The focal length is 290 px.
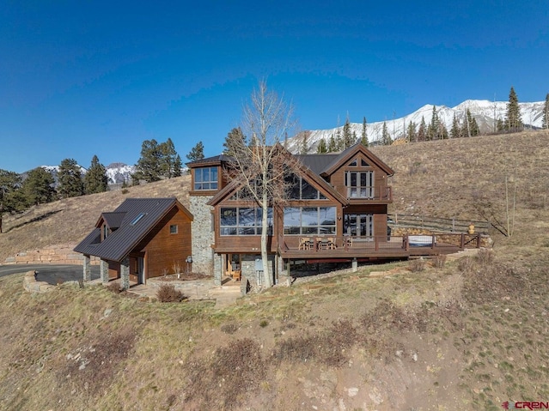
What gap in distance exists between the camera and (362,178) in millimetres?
21823

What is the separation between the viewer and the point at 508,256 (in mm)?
16004

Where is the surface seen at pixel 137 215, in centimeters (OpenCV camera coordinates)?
(-1078, 81, 2320)

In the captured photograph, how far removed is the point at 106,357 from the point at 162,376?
3442 millimetres

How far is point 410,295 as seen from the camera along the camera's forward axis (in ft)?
43.5

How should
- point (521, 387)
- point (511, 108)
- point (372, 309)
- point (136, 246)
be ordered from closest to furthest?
point (521, 387), point (372, 309), point (136, 246), point (511, 108)

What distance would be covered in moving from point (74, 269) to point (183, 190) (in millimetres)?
23708

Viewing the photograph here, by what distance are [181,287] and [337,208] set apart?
36.4 feet

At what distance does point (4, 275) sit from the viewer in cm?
2679

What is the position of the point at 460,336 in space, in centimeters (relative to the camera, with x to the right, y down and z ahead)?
(705, 499, 1118)

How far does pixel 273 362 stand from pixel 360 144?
50.8 feet

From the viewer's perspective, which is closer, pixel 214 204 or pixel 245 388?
pixel 245 388

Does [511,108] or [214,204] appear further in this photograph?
[511,108]

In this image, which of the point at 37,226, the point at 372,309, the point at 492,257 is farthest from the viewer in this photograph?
the point at 37,226

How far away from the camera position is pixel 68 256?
31.9 meters

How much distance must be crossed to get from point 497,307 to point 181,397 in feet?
42.6

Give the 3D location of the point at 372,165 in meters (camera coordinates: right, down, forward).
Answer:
(7.22, -2.98, 21.71)

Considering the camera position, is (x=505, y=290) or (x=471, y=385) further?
(x=505, y=290)

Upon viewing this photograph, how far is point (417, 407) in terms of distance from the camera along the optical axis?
9288 millimetres

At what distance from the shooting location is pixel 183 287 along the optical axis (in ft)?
61.4

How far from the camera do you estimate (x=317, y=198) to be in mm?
18723

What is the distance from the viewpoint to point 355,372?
10340 millimetres

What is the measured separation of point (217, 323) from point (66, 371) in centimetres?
700
